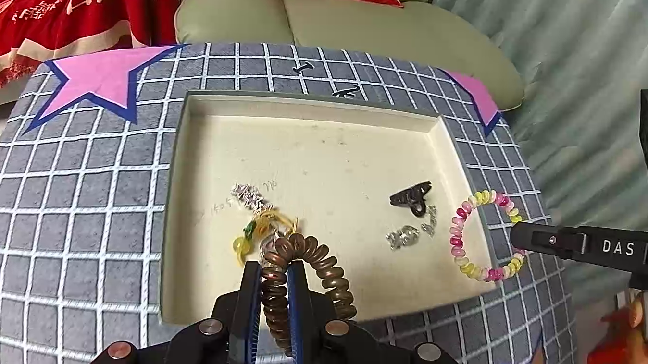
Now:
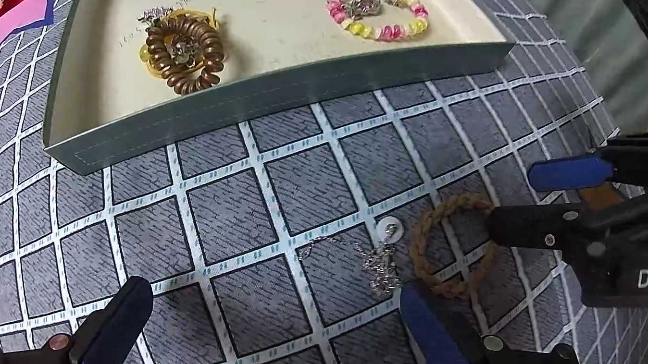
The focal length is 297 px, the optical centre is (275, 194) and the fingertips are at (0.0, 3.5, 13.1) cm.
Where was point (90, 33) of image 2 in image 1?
[183, 179]
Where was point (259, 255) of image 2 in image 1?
out of view
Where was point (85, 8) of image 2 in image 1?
[181, 148]
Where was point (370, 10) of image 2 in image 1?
[409, 242]
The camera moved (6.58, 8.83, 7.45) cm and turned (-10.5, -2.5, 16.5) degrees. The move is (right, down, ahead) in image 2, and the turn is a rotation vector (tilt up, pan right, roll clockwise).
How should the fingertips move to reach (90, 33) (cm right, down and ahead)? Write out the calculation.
Same point in image 1: (183, 179)
Lens distortion: too large to triangulate
Estimated depth ≈ 16.9 cm
Right of the camera ≈ -14.1 cm
Down from the camera ≈ -12.2 cm
From the fingertips = (right, down, depth) - fingertips = (-14.1, -12.2, 16.9) - (0.0, 3.5, 13.1) = (-14.1, -15.7, 3.8) cm
Is that point where the fingertips would close? no
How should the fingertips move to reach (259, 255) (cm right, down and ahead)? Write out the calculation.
Same point in image 1: out of view, so can't triangulate
Estimated depth ≈ 12.7 cm
Right of the camera = (x - centre x) * depth / focal length = (259 - 275) * 12.7 / 297 = -0.7 cm
Down from the camera = (y - centre y) * depth / focal length = (255 - 194) * 12.7 / 297 = 2.6 cm
From the fingertips = (right, down, depth) - fingertips = (-0.7, 2.6, 12.7) - (0.0, 3.5, 13.1) = (-0.7, -0.9, -0.4) cm
Is that point where the fingertips would close? yes
